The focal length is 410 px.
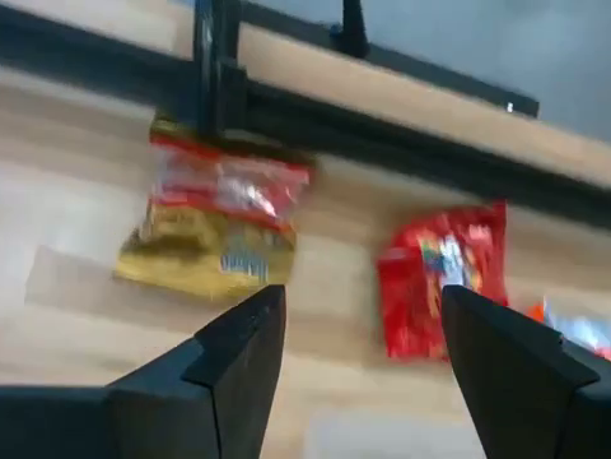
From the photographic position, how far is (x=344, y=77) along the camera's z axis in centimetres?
18.1

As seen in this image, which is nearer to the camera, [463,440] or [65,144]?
[65,144]

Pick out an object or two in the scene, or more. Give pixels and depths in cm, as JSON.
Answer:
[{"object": "red packet", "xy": [444, 276], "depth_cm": 19.1}]

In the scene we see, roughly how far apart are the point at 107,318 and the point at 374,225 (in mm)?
128

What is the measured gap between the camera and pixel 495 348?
0.08 m

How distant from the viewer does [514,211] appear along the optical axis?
0.21 meters

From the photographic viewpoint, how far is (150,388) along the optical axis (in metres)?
0.06

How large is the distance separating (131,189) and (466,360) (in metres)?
0.15

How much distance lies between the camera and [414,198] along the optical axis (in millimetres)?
199

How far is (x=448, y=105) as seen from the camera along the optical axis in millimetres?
190

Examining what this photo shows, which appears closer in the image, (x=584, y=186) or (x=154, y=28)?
(x=154, y=28)

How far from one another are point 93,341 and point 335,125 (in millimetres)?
143

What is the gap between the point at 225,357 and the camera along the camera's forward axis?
6.6cm

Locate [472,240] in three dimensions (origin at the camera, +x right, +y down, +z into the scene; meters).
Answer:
(0.082, 0.005, 0.197)

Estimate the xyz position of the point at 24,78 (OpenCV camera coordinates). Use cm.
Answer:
(-11.4, -6.2, 17.5)

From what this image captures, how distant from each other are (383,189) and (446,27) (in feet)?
3.13

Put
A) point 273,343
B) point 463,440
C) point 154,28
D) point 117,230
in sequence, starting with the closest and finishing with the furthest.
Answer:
1. point 273,343
2. point 154,28
3. point 117,230
4. point 463,440

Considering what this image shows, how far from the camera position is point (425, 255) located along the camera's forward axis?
190 mm
